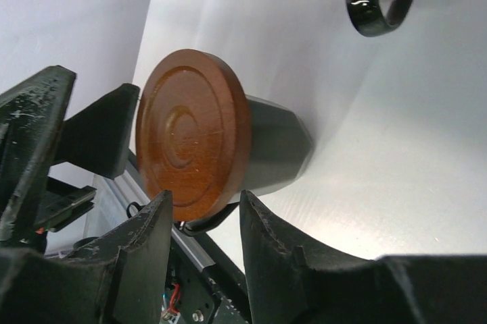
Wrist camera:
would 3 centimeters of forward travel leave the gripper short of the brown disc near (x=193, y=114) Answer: Yes
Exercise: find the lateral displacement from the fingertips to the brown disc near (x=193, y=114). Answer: 0.8 centimeters left
